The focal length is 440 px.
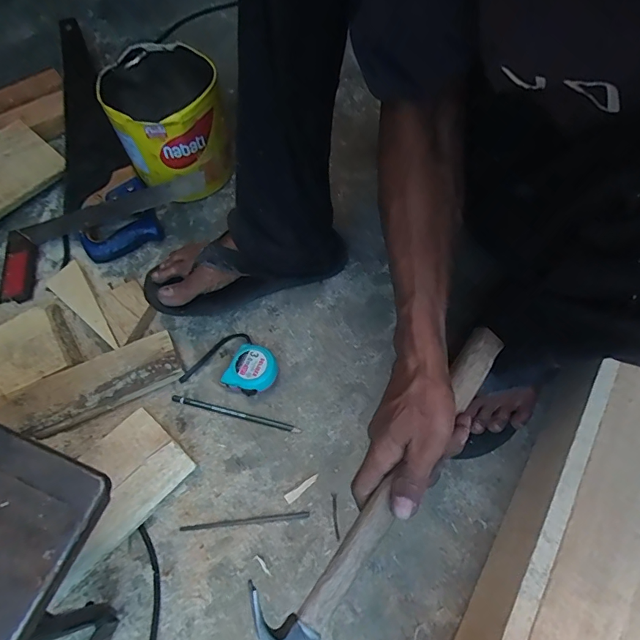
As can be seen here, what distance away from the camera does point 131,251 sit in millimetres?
621

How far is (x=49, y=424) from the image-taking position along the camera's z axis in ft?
1.60

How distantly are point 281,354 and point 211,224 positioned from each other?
0.781ft

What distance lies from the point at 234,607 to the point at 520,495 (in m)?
0.33

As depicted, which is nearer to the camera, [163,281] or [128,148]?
[163,281]

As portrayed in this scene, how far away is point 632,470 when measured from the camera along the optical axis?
0.42m

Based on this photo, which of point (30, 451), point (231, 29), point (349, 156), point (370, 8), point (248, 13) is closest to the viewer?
point (30, 451)

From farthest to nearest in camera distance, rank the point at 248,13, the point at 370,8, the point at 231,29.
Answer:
the point at 231,29 → the point at 248,13 → the point at 370,8

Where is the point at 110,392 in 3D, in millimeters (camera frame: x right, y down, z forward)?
(-245, 85, 509)

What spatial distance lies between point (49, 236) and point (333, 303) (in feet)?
1.36

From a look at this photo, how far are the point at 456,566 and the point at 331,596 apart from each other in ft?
0.65

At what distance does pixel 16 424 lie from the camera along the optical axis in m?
0.48

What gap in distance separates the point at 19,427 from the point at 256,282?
311mm

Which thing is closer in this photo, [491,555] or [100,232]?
[491,555]

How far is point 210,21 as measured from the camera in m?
0.84

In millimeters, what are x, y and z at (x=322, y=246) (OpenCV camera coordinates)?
(3, -92, 550)

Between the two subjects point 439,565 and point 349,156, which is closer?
point 439,565

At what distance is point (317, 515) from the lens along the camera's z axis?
48.6 cm

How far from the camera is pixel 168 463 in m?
0.48

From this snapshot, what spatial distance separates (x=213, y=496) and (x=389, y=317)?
31.2 centimetres

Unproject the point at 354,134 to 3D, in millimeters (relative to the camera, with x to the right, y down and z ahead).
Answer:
(58, -313, 736)

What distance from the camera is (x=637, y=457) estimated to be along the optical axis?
0.42 meters

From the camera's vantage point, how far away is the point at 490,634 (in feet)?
1.22
